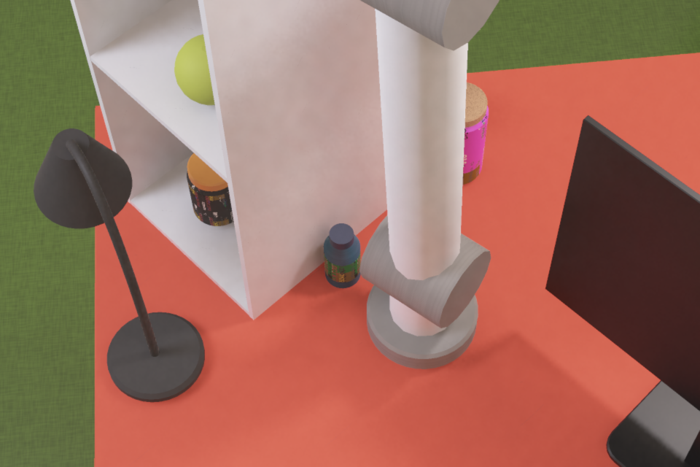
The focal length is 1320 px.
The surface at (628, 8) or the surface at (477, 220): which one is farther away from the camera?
the surface at (628, 8)
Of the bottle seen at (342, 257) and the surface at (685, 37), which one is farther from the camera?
the surface at (685, 37)
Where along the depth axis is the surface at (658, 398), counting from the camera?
approximately 5.2 feet
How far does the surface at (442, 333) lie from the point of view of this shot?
approximately 5.2 feet
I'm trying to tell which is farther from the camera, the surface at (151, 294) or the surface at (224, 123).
the surface at (151, 294)
